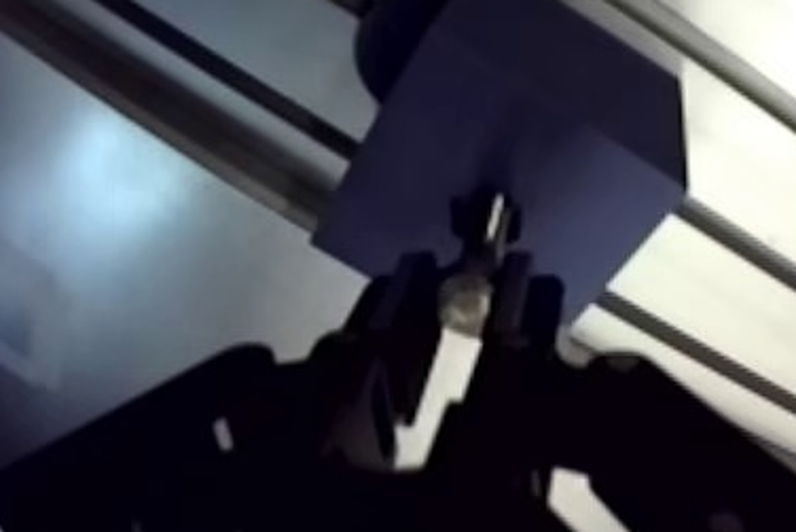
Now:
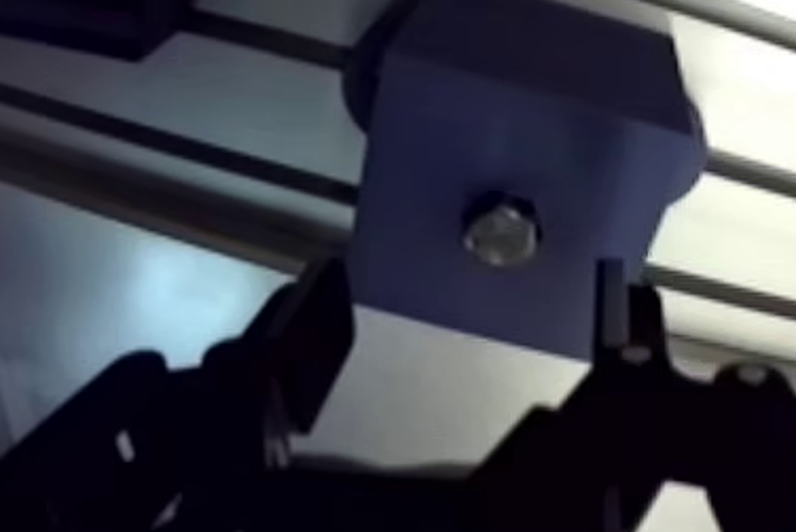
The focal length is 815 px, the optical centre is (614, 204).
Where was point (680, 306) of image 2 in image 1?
[608, 326]
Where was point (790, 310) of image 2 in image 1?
[706, 357]
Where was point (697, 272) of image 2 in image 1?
[632, 299]
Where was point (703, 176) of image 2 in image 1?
[669, 217]
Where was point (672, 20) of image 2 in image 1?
[683, 63]
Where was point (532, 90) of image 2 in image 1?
[552, 103]
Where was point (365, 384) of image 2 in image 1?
[287, 317]
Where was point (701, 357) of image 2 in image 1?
hidden
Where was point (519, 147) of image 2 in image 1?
[524, 152]
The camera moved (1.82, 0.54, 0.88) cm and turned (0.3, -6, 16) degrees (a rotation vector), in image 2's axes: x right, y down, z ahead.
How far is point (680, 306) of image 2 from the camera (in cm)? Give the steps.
Match in image 1: (608, 326)
Lens distortion: small
Corrected for the turn = (608, 326) rotated by (-0.3, 6, -16) degrees = (727, 316)
Disparity in x = 727 − 680 = 47 px
Pixels from centre = 727 − 614 = 113 px
Depth = (focal length × move right − pixels from centre × move ahead) ÷ disparity = (815 × 1.82 − 113 × 0.88) ÷ 47 = (1483.3 − 99.44) ÷ 47 = 1383.86 ÷ 47 = 29.4 cm
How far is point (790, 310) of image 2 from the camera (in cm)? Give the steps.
Match in image 1: (706, 357)
Lens distortion: small
Corrected for the turn = (706, 357) rotated by (-0.3, 6, -16) degrees = (833, 321)
Disparity in x = 833 − 790 = 43 px
Pixels from centre = 833 − 614 = 219 px
Depth = (focal length × move right − pixels from centre × move ahead) ÷ disparity = (815 × 1.82 − 219 × 0.88) ÷ 43 = (1483.3 − 192.72) ÷ 43 = 1290.58 ÷ 43 = 30.0 cm
